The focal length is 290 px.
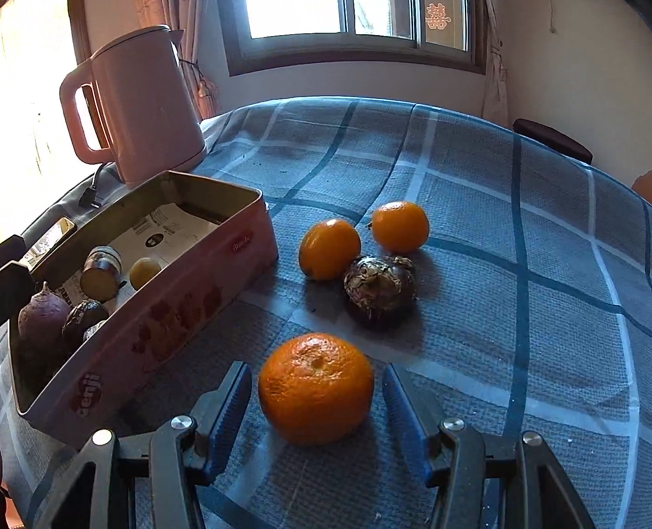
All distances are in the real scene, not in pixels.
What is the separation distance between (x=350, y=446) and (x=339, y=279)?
9.8 cm

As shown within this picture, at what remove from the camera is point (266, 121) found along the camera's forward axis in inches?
14.16

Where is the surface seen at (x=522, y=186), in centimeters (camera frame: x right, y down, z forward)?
(20.8, -8.9, 24.3)

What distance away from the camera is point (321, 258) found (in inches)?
6.42

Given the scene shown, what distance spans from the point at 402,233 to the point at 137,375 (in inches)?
7.13

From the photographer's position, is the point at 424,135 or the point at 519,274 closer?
the point at 519,274

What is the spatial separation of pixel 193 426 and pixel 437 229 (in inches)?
8.09

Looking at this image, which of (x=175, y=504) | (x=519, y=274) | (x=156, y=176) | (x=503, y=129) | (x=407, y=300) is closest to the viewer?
(x=175, y=504)

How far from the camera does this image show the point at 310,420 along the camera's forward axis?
89mm

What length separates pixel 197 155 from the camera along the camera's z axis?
0.358 meters

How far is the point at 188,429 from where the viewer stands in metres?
0.065

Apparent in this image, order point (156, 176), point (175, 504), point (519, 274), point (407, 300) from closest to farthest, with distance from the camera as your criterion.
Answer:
point (175, 504) < point (407, 300) < point (519, 274) < point (156, 176)

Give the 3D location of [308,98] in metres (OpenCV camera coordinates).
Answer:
(-0.023, -0.242, 0.362)

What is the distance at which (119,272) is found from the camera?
181 mm

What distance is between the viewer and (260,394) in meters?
0.099

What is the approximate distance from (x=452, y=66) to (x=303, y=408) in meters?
2.057

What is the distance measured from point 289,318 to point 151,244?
0.158m

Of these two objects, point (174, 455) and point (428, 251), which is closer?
point (174, 455)

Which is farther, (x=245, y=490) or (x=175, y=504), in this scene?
(x=245, y=490)

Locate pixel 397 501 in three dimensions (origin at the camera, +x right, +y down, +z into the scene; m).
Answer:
(0.031, 0.095, 0.083)

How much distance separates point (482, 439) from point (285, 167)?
1.009ft

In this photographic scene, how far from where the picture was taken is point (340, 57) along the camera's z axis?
3.455ft

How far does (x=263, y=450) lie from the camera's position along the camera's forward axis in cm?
10.3
